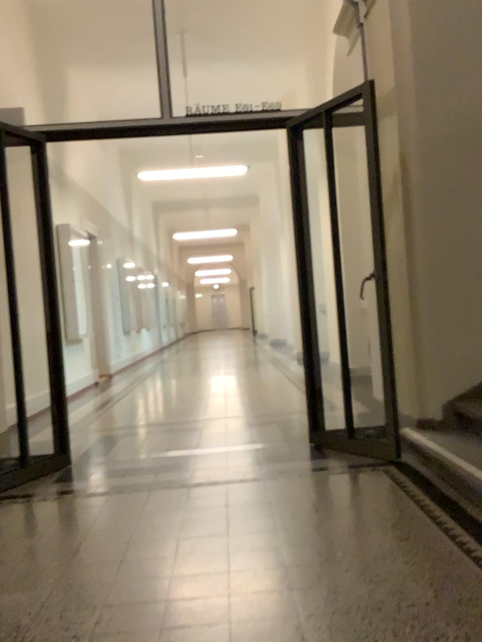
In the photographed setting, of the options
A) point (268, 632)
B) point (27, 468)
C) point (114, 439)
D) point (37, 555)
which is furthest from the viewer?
point (114, 439)

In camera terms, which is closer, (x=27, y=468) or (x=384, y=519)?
(x=384, y=519)

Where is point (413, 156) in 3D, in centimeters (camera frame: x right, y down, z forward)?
(100, -96, 398)

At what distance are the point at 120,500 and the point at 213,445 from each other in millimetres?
1119

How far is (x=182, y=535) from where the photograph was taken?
282cm

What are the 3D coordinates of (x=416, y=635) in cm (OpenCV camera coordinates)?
(47, 84, 183)

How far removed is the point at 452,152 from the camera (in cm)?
396

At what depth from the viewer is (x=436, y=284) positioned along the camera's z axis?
399 cm

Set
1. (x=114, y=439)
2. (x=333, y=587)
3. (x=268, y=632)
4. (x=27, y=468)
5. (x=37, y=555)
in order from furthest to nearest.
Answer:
(x=114, y=439) > (x=27, y=468) > (x=37, y=555) > (x=333, y=587) > (x=268, y=632)

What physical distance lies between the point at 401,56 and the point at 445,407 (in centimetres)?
208

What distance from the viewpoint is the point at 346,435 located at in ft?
13.9

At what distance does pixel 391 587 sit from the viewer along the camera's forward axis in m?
2.15

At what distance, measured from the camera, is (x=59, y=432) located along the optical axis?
13.6 ft

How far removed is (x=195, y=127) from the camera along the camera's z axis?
457 centimetres

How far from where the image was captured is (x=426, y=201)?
3.98 meters

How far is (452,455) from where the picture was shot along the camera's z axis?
3140 mm

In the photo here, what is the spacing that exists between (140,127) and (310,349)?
1852 millimetres

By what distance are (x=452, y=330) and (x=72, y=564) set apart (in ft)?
8.14

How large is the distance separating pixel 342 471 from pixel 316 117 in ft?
7.09

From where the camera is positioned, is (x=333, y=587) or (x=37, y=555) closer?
(x=333, y=587)

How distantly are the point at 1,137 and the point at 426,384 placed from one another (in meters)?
2.87

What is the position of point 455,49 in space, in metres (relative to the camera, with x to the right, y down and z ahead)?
(1.24, -1.57, 3.96)
